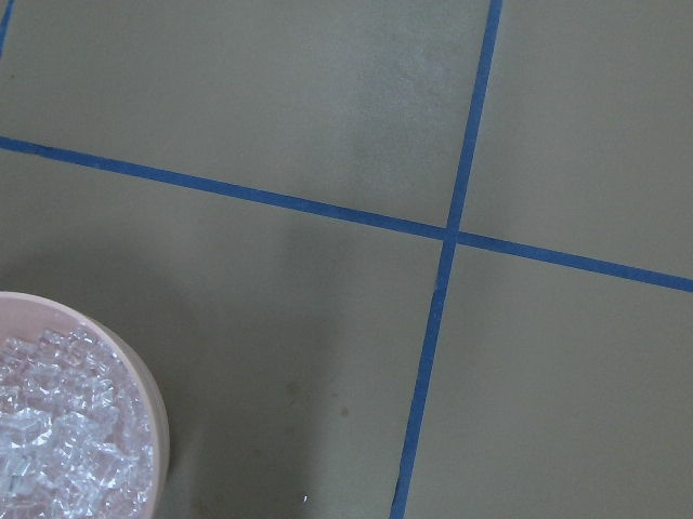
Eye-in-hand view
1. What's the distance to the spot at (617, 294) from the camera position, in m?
0.386 metres
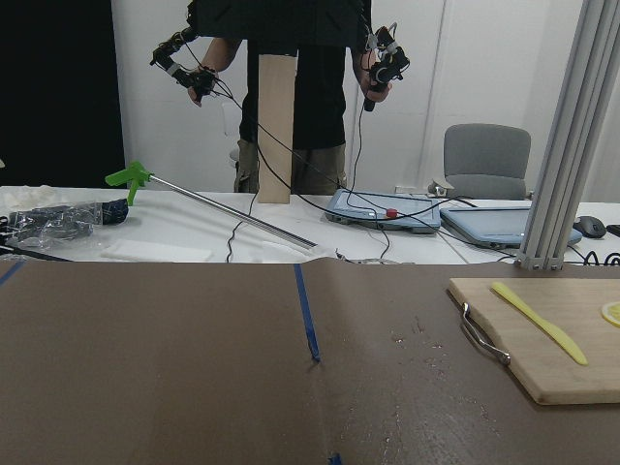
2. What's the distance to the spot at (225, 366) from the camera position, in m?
0.467 metres
